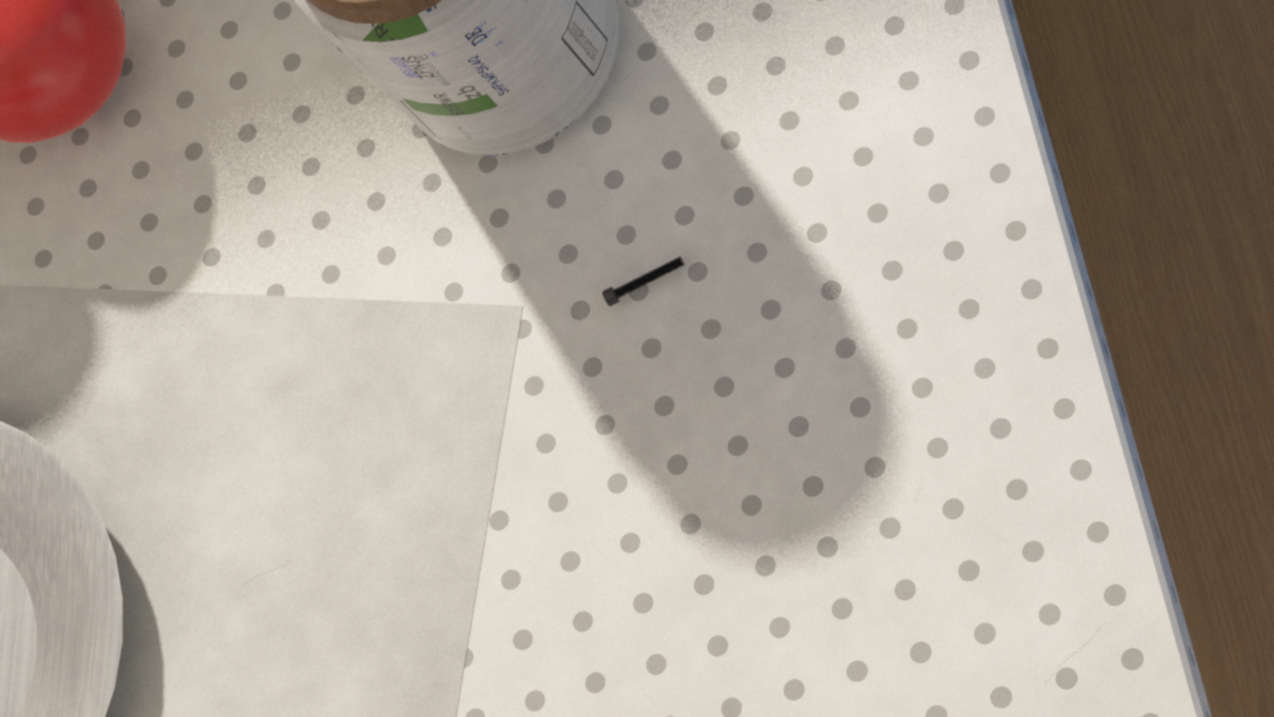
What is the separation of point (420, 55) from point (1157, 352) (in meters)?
0.898

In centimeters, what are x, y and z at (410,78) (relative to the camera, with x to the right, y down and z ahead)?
(-7.7, -9.5, 114.7)

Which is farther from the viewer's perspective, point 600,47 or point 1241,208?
point 1241,208

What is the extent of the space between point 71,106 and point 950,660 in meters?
0.389

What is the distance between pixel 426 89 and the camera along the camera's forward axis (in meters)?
1.154

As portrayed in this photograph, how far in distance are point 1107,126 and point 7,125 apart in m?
0.913

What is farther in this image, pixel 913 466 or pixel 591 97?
pixel 591 97

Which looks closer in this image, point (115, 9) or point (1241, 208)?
point (115, 9)

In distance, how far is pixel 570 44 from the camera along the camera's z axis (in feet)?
3.844

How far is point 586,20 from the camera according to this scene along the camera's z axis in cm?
117.8

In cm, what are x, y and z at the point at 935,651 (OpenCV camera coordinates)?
(9.8, 9.6, 110.6)

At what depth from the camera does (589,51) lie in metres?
1.186

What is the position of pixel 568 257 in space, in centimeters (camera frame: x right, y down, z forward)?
(-2.4, -3.6, 119.4)

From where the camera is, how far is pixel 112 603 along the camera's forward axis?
3.906 feet

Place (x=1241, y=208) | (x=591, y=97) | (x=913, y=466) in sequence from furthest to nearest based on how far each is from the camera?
(x=1241, y=208), (x=591, y=97), (x=913, y=466)

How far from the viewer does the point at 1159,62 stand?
1.994 m

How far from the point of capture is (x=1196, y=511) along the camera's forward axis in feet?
6.238

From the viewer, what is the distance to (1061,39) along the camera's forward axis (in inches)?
79.50

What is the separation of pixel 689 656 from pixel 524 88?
0.205 metres

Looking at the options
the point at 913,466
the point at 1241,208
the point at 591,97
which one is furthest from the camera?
the point at 1241,208

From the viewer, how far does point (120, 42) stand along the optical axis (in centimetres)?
124.9

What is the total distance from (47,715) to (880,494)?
0.307 metres

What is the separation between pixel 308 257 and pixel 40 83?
0.381 ft
